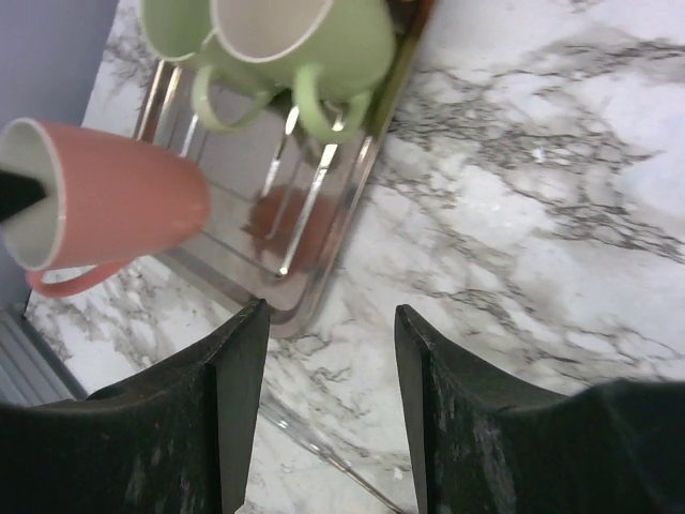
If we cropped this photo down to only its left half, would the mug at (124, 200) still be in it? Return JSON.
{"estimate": "yes"}

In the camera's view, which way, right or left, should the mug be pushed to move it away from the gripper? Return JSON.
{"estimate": "left"}

